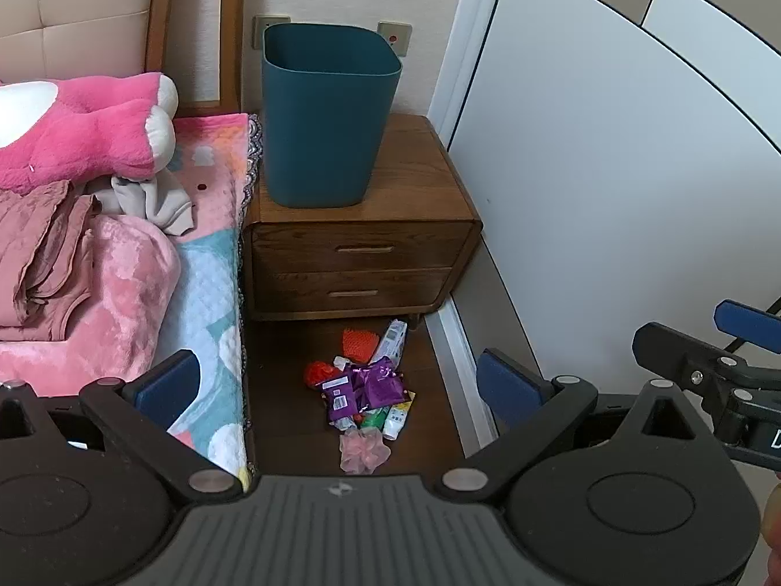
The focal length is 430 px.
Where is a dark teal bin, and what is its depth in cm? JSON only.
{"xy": [329, 114], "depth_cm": 68.1}
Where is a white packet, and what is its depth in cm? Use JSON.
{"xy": [391, 339], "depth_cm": 120.8}
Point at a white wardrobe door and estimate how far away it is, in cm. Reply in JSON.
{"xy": [603, 155], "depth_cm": 63.3}
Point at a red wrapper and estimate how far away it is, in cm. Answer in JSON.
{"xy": [319, 374], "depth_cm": 113.7}
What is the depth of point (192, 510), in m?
0.052
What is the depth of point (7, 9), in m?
0.619
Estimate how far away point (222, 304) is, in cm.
65.7
